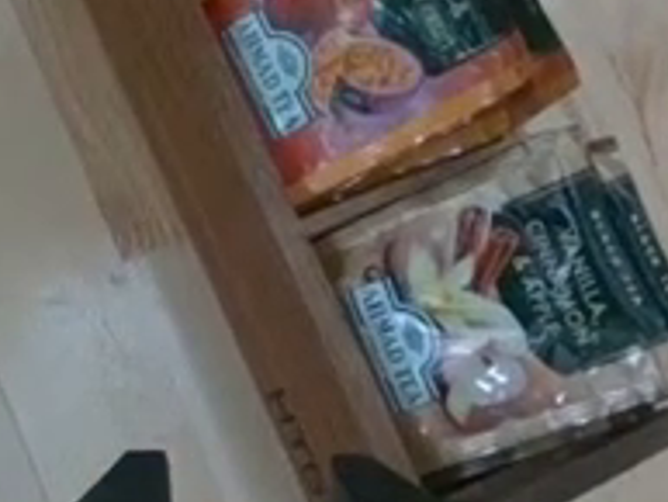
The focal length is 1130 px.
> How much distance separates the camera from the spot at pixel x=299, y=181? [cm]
28.6
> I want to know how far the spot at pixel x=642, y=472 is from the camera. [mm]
353
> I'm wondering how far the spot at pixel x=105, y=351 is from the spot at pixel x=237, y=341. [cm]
3.7
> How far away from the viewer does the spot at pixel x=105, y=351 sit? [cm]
29.3
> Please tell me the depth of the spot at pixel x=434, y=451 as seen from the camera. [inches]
10.8
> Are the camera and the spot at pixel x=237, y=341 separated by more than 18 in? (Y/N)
N.
